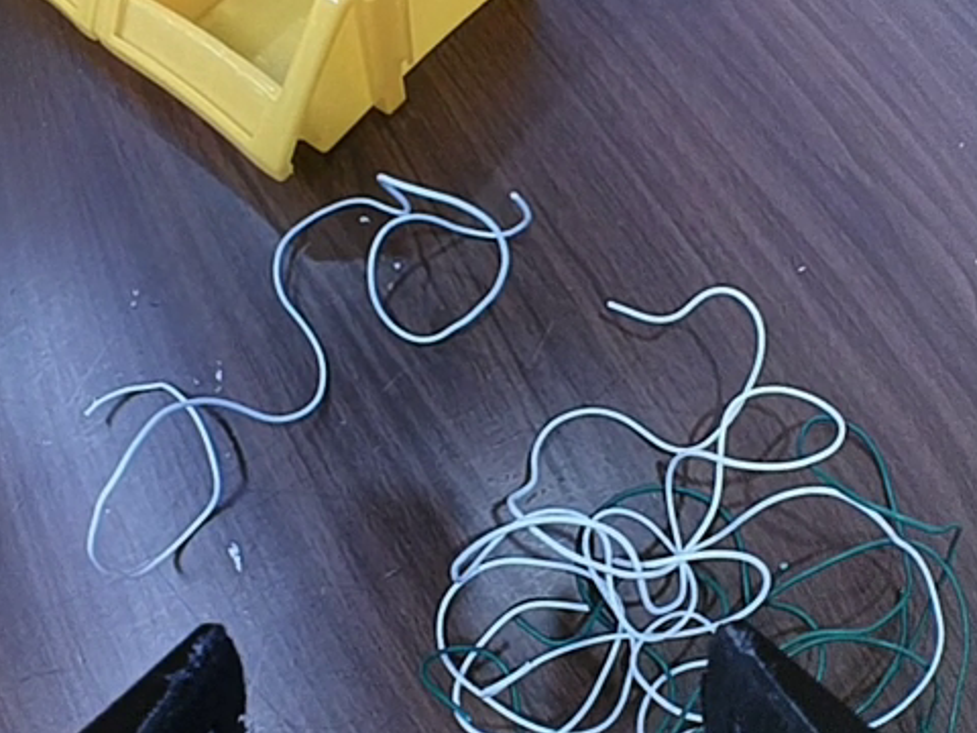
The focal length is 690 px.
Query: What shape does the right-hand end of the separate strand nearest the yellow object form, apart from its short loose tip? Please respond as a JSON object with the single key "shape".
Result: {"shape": "loop"}
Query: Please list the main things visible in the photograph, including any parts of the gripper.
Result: Yellow plastic bin, white and green wires, dark wood-grain surface, black gripper tips
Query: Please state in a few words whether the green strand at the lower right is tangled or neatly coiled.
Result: Loosely tangled
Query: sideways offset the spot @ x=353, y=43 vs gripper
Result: Left by 0.037 metres
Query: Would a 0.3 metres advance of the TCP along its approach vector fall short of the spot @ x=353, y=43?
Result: No
